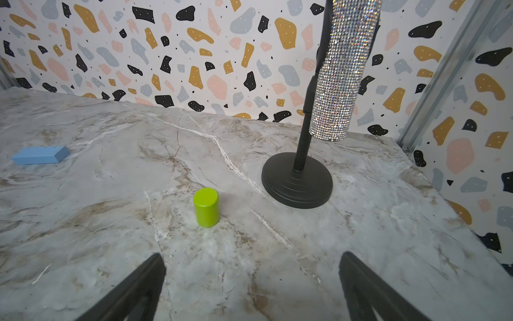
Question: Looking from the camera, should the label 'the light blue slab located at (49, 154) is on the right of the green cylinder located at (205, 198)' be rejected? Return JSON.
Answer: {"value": "yes"}

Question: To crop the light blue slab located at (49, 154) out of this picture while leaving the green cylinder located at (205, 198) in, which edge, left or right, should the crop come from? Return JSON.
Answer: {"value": "left"}

